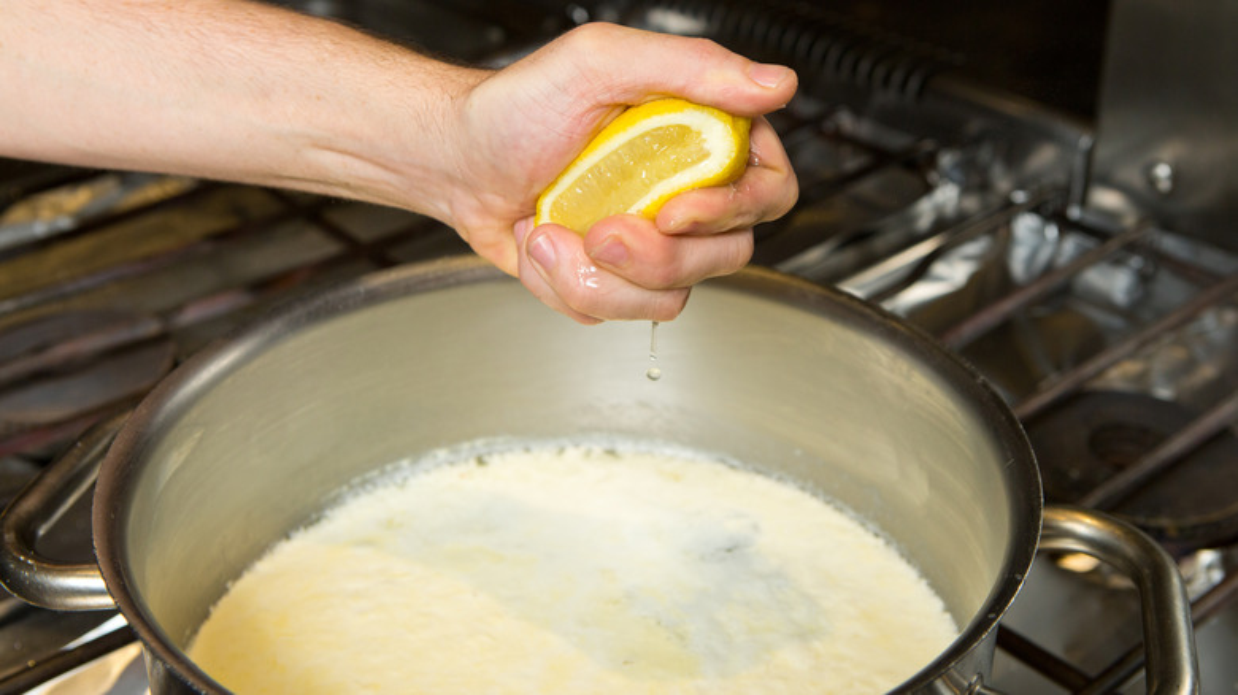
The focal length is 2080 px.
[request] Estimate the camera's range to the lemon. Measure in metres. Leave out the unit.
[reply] 0.635
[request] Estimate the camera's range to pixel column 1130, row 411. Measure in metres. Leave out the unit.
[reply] 0.801
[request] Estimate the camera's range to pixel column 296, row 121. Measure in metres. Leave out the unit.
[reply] 0.690
